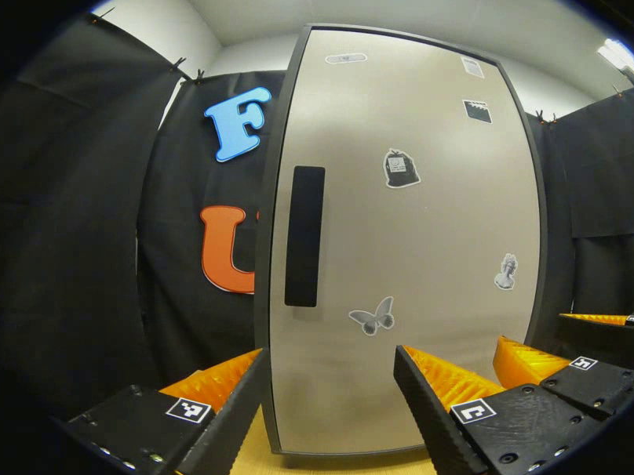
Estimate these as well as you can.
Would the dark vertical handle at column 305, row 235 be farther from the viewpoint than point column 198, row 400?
Yes
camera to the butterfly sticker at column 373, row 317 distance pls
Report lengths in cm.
It's about 26.2 centimeters away.
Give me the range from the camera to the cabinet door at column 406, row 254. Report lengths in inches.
Somewhere near 10.6 inches.
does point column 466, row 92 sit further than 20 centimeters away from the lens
Yes
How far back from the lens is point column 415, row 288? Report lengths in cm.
About 26.5 centimeters.
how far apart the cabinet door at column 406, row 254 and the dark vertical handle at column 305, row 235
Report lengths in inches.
Close to 4.6 inches.
